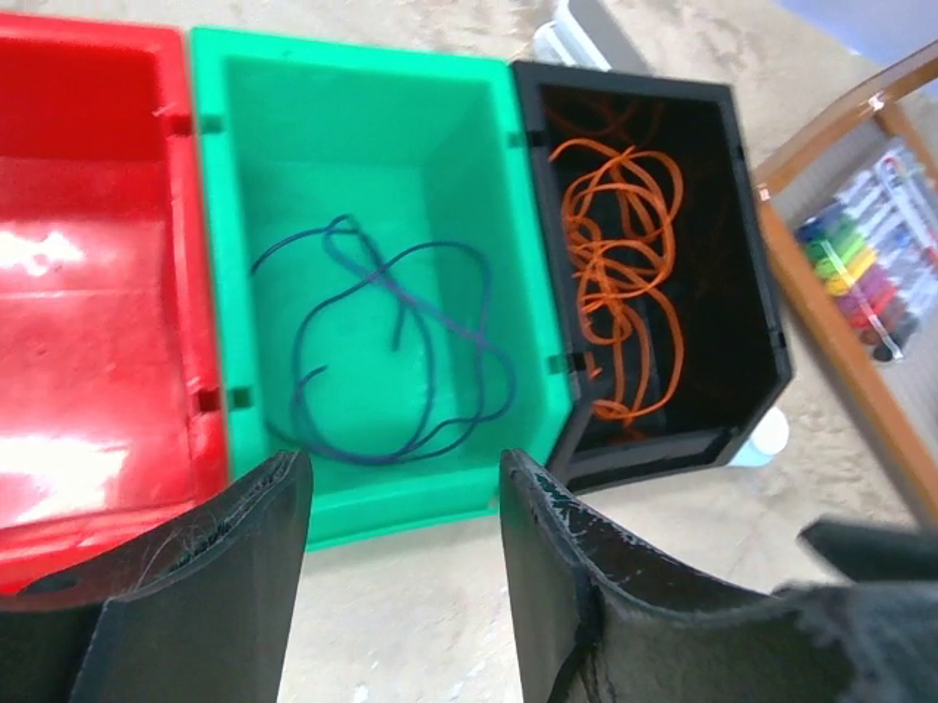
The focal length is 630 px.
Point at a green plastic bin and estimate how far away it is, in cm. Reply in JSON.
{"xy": [368, 132], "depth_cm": 27.0}
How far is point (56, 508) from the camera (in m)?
0.23
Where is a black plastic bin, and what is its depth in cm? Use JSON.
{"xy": [670, 116], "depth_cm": 29.8}
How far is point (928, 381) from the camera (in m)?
0.41
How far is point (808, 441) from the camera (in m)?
0.39
